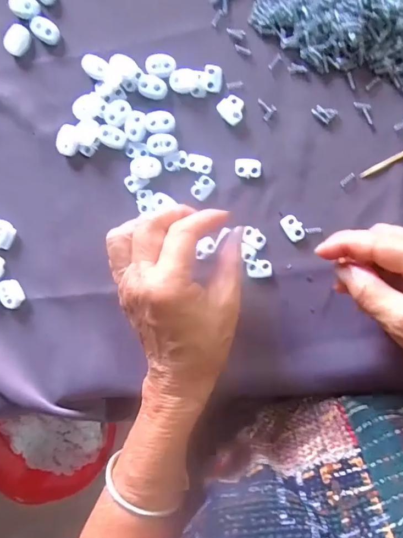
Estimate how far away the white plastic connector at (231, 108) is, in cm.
30.1
